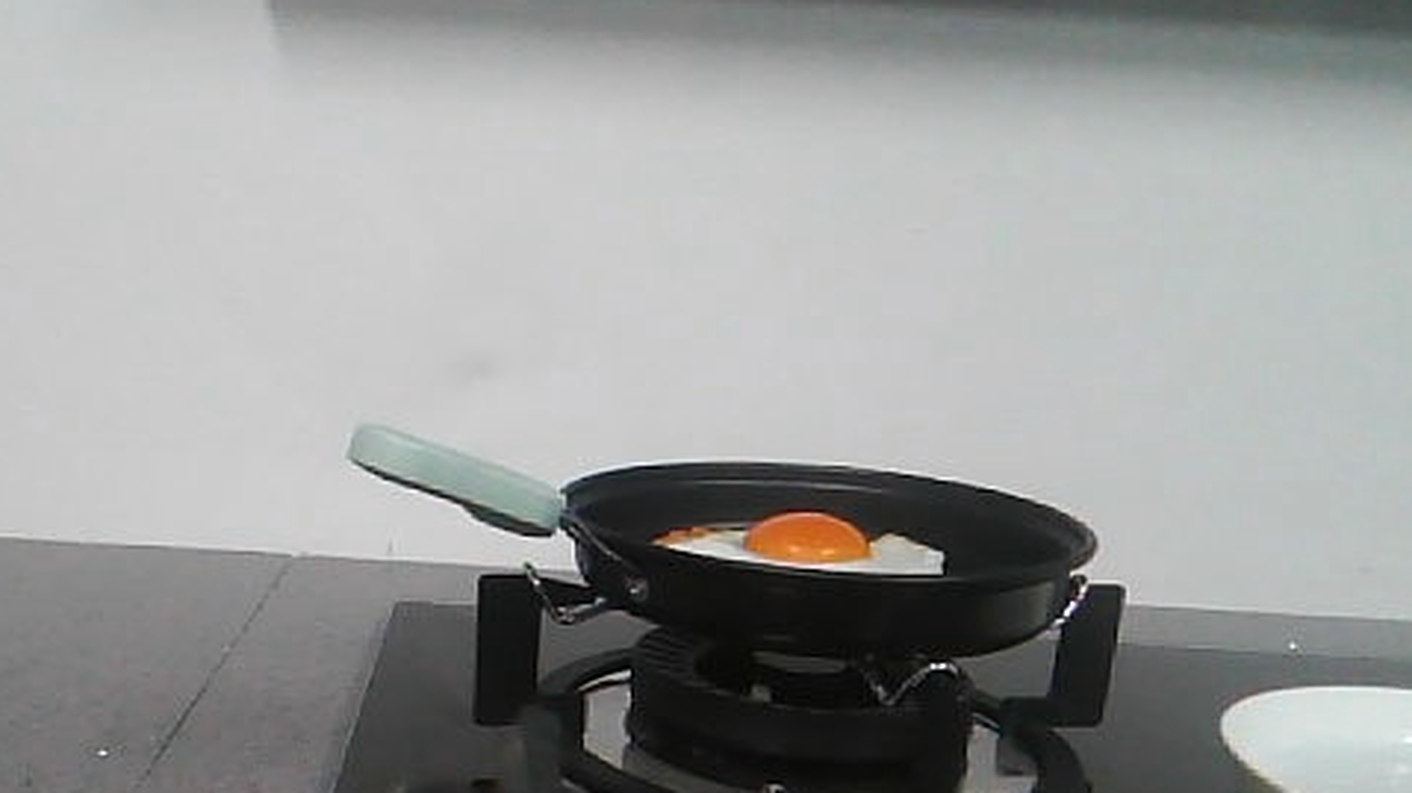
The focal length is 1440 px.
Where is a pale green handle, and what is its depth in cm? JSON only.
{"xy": [452, 473], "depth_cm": 37.9}
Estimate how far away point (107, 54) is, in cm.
68.8
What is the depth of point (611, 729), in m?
0.463
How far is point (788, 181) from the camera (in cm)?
70.3
